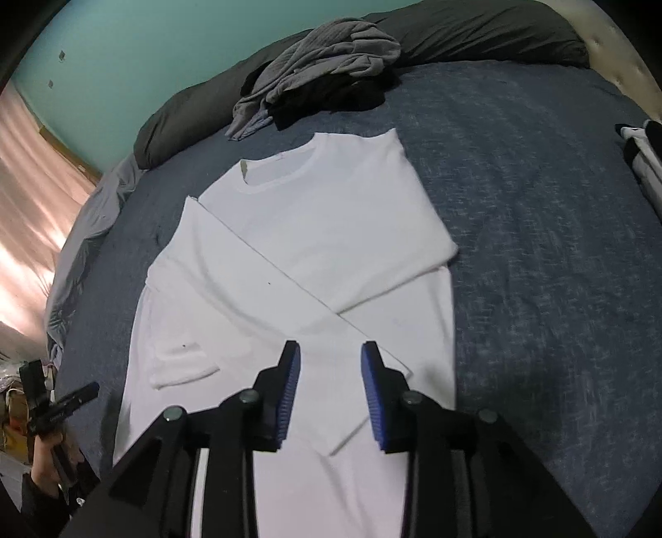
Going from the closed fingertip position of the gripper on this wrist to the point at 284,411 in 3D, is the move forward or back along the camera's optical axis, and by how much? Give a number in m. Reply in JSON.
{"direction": "back", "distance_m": 0.049}

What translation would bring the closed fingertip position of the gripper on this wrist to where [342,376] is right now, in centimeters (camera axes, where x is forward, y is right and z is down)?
(7.9, 0.9, 4.2)

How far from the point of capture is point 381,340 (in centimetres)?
21.1

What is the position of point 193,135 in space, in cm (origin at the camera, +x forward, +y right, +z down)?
(72.1, -50.5, -55.0)

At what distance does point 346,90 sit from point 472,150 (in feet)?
1.013

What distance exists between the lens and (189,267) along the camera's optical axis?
0.361 m

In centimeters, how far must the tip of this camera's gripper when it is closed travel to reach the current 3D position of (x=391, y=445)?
6.9

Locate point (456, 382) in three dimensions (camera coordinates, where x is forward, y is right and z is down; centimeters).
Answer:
(17.6, 10.1, 7.8)

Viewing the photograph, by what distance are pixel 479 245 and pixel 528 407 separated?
15.7cm

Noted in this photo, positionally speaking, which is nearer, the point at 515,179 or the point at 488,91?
the point at 515,179

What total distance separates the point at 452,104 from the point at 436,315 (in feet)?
1.328

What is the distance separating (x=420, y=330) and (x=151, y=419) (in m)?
0.368

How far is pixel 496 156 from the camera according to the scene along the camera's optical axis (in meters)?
0.252

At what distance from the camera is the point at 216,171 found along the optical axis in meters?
0.530

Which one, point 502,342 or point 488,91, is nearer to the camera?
point 502,342

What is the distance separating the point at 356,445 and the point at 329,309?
0.125m

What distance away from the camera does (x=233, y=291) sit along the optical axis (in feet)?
0.972

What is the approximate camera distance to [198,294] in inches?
12.71

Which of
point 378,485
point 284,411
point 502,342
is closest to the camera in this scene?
point 284,411

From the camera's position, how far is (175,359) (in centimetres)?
28.8

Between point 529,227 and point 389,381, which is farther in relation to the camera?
point 529,227

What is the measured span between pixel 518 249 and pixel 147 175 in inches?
54.51

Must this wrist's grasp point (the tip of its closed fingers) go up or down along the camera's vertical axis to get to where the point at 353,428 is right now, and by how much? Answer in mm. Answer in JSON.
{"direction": "down", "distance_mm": 80}

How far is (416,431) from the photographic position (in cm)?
6.3

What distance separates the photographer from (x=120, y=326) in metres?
0.395

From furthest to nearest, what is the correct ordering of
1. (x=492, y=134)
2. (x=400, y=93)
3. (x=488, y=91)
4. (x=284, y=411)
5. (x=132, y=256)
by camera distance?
(x=132, y=256)
(x=400, y=93)
(x=488, y=91)
(x=492, y=134)
(x=284, y=411)

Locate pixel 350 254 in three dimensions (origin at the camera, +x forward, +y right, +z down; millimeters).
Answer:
(256, 20, -30)
